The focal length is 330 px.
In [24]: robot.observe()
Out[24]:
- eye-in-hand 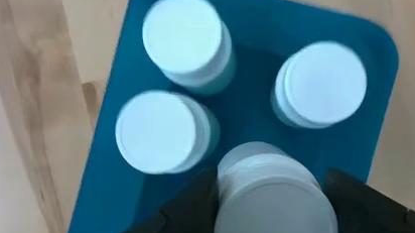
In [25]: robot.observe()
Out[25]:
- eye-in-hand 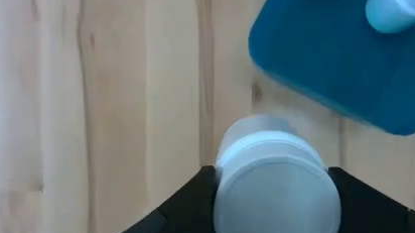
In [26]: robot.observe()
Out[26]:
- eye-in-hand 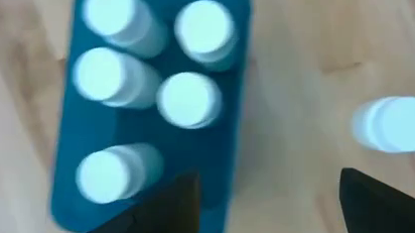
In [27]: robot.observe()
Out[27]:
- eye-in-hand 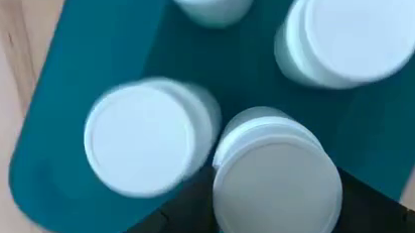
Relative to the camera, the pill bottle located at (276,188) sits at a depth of 9 centimeters.
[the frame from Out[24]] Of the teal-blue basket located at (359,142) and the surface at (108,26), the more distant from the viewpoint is the surface at (108,26).
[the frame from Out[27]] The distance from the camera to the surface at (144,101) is 10 centimeters.
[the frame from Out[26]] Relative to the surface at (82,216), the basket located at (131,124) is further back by 6 centimeters.
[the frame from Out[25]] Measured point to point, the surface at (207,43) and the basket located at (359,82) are 14 centimeters apart.
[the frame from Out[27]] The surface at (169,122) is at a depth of 10 centimeters.
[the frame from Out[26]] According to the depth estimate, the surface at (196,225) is 10 centimeters from the camera.
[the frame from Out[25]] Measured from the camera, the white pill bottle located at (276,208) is 9 centimeters away.
